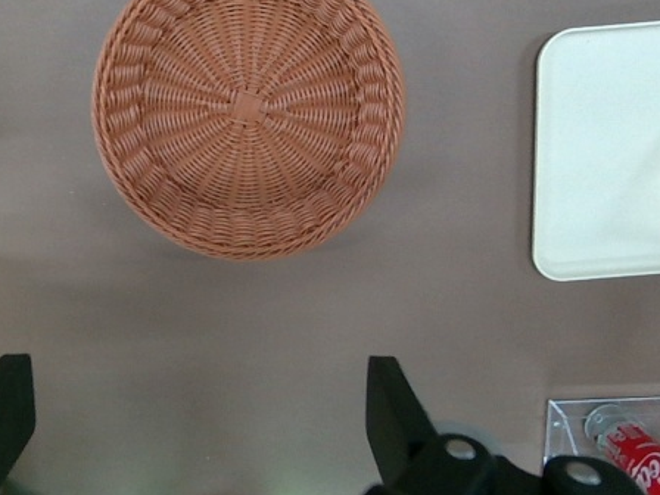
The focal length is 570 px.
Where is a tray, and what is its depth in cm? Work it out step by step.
Position in the image: (604, 159)
Edge pixels: (622, 24), (622, 276)
Size in the image = 276 − 24 = 252 px
Physical size ≈ 26.6 cm
Depth = focal length × physical size / size in the image = 570 × 26.6 / 252 = 60.2 cm
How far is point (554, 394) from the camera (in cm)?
65.5
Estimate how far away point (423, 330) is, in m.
0.64
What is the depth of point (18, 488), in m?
0.70
